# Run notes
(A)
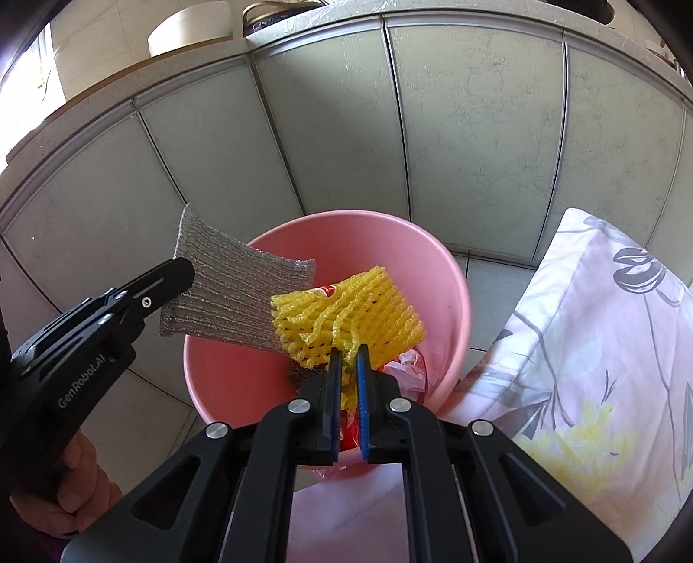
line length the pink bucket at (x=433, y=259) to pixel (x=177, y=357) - 25in
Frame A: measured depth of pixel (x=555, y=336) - 5in
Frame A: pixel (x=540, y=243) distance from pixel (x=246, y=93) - 36in
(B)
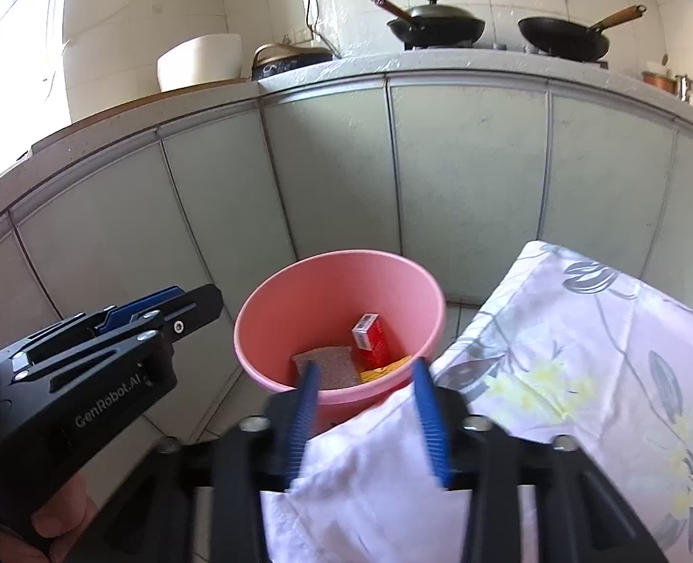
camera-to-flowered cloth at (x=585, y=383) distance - 8in
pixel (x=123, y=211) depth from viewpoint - 18in
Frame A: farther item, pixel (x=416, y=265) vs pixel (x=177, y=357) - pixel (x=177, y=357)
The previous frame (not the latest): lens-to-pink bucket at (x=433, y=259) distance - 8in
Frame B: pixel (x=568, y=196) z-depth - 24in
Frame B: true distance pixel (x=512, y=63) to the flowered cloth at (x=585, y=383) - 26in
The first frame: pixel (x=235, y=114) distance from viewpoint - 21in
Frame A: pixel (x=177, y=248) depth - 5in
